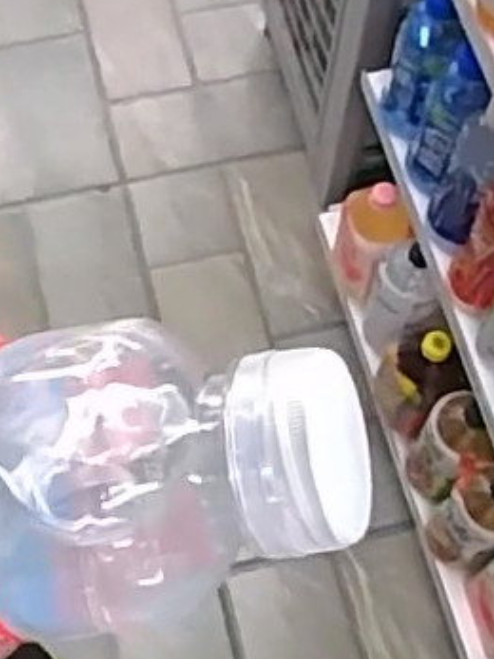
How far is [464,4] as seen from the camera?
36.72 inches

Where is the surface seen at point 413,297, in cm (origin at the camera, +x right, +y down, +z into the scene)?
(19.9, -3.9, 130.8)

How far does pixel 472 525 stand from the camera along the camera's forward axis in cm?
121.1

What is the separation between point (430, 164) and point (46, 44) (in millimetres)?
870

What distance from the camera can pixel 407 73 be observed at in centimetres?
115.4

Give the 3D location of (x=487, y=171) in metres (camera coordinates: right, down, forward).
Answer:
(0.224, -0.147, 1.015)

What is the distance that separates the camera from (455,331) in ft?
3.914

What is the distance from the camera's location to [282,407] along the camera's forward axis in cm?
21.5

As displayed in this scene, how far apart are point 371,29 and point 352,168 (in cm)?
36.5

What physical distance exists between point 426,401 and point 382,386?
0.432ft

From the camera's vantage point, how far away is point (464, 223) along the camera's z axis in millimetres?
1123

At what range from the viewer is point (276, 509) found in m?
0.214

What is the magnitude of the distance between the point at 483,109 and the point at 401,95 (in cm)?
17.3

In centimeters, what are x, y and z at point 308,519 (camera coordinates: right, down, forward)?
(1.2, 3.7, 21.5)

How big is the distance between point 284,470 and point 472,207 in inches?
35.91

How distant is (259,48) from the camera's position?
1832 mm

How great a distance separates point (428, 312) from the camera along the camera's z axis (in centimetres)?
129.6
